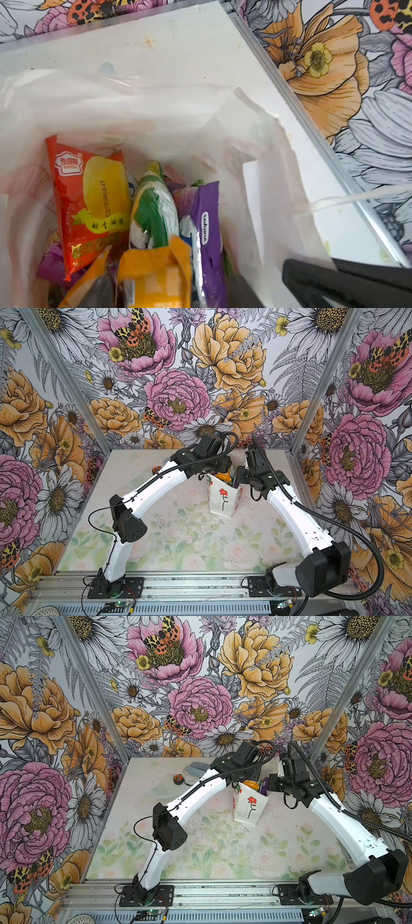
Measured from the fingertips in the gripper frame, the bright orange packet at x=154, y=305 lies 0.7 centimetres left, 3.9 centimetres down and 2.2 centimetres forward.
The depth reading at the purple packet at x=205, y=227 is 19.6 centimetres.
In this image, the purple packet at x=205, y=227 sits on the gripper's right.
